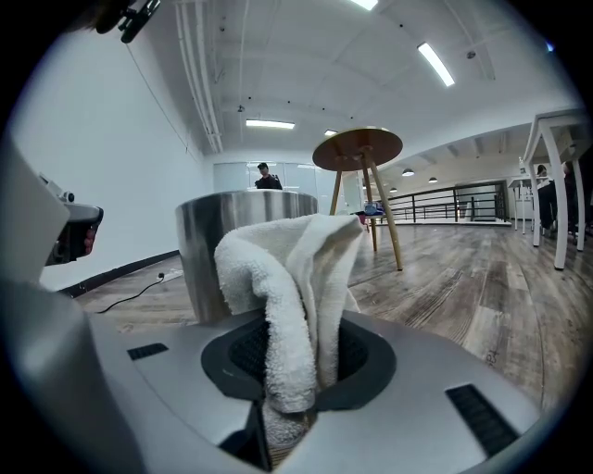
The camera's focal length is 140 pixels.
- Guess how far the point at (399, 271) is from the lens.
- Roughly 0.573 m.
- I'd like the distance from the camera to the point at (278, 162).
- Roughly 4.110 m.
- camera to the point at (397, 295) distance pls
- Roughly 0.380 m.
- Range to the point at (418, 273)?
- Roughly 0.506 m.
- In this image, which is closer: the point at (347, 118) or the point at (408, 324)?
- The point at (408, 324).
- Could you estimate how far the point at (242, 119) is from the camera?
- Roughly 3.053 m.
